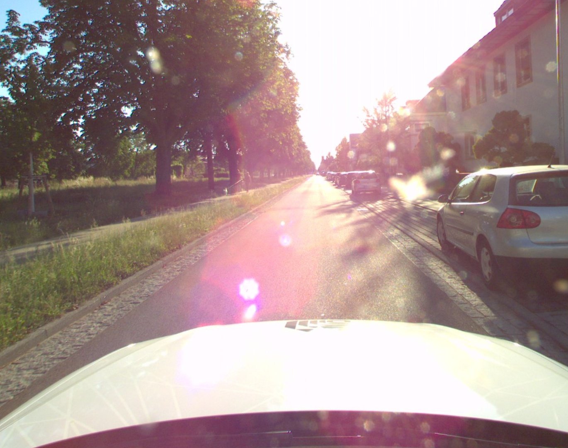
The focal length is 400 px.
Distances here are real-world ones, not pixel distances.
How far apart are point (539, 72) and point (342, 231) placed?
12.6m

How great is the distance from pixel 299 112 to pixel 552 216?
36678 mm

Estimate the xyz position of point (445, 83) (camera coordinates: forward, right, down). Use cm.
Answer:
(2705, 1168, -988)

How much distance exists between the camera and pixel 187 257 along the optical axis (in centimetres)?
776

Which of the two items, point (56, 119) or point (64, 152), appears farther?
point (64, 152)

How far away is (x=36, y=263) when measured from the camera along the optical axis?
6.31 meters

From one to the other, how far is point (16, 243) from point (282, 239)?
574 centimetres

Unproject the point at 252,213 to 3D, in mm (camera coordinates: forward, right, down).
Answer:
(16674, -1243, -492)

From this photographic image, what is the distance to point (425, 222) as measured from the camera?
1099cm

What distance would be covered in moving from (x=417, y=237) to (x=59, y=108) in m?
15.8

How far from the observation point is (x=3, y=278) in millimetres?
5152

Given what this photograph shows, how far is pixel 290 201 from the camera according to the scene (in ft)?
72.6

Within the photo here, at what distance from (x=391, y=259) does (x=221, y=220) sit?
691 cm

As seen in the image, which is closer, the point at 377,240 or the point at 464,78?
the point at 377,240

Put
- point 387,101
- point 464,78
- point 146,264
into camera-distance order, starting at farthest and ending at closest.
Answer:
1. point 387,101
2. point 464,78
3. point 146,264

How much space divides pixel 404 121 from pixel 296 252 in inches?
1488

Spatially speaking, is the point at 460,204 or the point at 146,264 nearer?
the point at 460,204

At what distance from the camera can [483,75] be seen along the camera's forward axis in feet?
70.5

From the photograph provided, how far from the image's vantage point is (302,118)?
132ft

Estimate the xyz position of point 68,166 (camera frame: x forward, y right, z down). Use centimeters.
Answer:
(5454, -2809, -772)

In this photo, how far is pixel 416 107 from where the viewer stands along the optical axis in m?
38.8

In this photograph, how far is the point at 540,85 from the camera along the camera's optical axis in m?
15.7

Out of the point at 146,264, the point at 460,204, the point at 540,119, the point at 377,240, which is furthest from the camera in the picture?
the point at 540,119
